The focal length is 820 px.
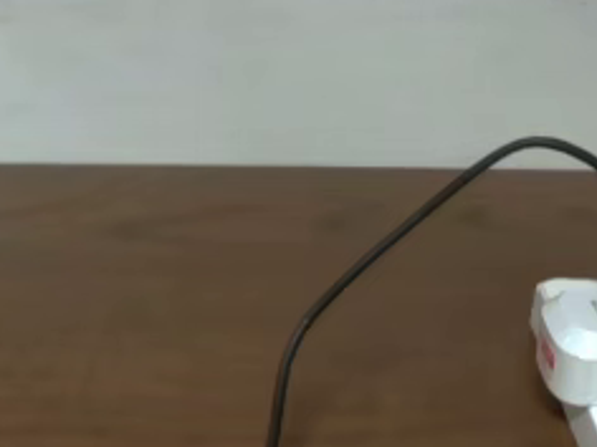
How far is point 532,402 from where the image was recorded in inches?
14.74

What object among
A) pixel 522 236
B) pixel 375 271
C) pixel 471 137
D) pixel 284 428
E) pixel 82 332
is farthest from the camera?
pixel 471 137

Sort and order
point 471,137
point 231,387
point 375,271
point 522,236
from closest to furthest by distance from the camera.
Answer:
1. point 231,387
2. point 375,271
3. point 522,236
4. point 471,137

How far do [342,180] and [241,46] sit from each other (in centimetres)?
11.8

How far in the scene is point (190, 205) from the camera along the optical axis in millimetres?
576

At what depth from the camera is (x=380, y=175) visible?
61.6 cm

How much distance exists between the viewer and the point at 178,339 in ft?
1.416

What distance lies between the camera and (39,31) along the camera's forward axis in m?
0.594

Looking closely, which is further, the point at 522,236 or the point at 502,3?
the point at 502,3

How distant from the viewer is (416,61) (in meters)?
0.593

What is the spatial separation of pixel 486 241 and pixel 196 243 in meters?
0.185

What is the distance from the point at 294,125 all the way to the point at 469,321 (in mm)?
238

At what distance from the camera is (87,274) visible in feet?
1.620

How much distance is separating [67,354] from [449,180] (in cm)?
30.9

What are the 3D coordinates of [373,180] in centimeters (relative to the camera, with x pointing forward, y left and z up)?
(60.7, -5.7, 3.1)

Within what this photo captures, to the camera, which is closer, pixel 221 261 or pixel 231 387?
pixel 231 387

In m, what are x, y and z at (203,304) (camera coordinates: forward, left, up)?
(0.462, 0.051, -0.046)

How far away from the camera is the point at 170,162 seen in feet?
2.081

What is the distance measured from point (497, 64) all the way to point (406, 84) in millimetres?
67

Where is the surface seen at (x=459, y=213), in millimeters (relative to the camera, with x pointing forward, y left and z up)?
(557, -111, 7)

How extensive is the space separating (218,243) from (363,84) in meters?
0.167

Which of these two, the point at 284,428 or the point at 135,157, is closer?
the point at 284,428

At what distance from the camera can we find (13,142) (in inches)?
24.83
